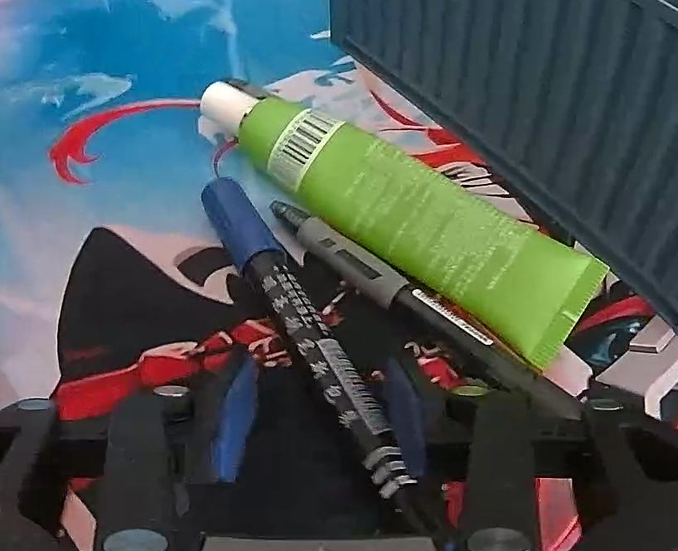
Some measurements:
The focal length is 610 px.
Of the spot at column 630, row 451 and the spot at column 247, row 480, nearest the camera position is the spot at column 630, row 451.
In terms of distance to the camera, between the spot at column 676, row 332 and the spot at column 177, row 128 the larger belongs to the spot at column 177, row 128.
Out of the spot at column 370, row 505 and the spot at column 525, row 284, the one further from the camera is the spot at column 525, row 284.
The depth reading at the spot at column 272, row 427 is 16.7 cm.
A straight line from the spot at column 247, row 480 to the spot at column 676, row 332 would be 14.2 cm long.
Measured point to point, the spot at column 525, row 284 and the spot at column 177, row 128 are 15.6 cm apart.
